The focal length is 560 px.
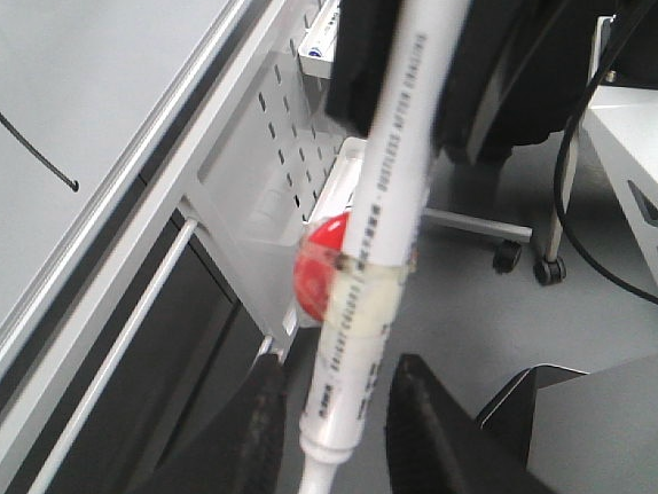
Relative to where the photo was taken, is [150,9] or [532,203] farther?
[532,203]

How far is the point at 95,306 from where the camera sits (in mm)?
381

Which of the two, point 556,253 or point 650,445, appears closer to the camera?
point 650,445

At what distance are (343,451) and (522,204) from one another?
1.25 metres

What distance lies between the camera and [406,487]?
0.10 m

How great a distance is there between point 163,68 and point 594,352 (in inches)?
40.19

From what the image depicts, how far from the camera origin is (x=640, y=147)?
44.3 cm

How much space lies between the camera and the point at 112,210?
37.9cm

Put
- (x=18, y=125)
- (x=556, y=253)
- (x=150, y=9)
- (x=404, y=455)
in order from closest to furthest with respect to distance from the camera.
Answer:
(x=404, y=455) → (x=18, y=125) → (x=150, y=9) → (x=556, y=253)

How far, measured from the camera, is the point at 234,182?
0.53 meters

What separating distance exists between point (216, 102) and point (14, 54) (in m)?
0.19

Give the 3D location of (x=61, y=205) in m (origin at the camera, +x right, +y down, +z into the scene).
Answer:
(-0.159, -0.025, 0.340)

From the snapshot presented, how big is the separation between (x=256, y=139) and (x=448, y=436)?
0.50m

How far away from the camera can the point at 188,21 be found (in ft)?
1.34

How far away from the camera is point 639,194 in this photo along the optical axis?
47.4 centimetres

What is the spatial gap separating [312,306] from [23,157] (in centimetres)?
24.6

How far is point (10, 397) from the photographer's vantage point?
0.34 meters

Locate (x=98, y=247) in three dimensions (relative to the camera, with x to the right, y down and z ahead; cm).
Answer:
(-15.3, 0.0, 37.9)

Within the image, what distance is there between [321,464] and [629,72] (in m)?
0.44

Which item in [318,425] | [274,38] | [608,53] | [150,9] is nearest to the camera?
[318,425]

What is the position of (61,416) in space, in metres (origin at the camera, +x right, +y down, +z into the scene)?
(-0.180, 0.114, 0.390)

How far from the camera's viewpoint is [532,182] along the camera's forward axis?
132.6cm

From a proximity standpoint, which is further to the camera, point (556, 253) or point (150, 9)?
point (556, 253)
